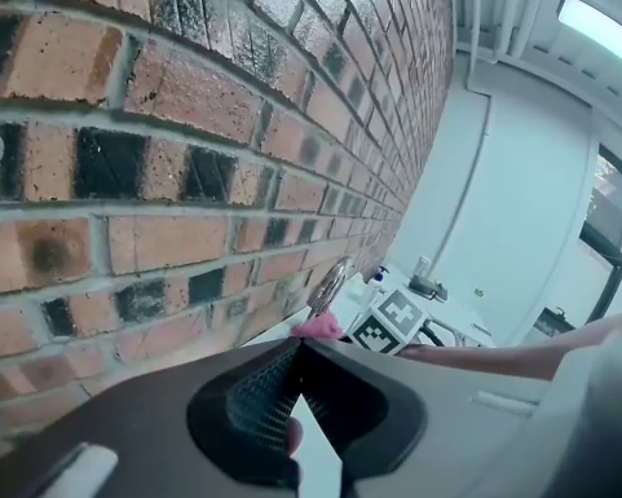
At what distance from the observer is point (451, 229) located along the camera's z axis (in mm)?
1310

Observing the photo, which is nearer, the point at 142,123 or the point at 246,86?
the point at 142,123

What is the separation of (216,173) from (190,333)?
0.194 metres

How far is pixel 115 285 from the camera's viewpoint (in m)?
0.113

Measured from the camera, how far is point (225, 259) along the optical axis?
207 millimetres

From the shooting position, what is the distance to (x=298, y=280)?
397 millimetres

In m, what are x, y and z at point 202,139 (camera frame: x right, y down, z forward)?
(-0.082, -0.085, 0.125)

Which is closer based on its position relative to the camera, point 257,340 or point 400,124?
point 257,340

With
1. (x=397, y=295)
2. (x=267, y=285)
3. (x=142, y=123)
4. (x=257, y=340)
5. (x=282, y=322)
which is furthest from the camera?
(x=282, y=322)

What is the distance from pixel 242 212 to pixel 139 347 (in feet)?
0.610

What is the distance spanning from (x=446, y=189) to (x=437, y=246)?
436mm

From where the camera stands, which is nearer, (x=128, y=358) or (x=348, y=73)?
(x=128, y=358)

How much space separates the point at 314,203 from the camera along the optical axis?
308 mm

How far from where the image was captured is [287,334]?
1.381 ft

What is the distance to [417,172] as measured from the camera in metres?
1.105

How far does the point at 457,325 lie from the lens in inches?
36.35

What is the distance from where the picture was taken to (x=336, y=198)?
0.364m

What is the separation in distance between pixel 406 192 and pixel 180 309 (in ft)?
3.933

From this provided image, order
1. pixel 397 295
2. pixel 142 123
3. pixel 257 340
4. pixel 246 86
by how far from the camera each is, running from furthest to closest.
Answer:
1. pixel 257 340
2. pixel 397 295
3. pixel 246 86
4. pixel 142 123

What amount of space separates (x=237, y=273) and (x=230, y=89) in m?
0.197

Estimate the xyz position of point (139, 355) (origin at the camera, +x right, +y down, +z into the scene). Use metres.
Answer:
(-0.186, 0.118, 0.152)

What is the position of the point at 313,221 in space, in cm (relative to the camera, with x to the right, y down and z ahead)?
(0.5, -4.7, 33.3)

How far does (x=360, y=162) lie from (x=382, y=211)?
0.408 metres
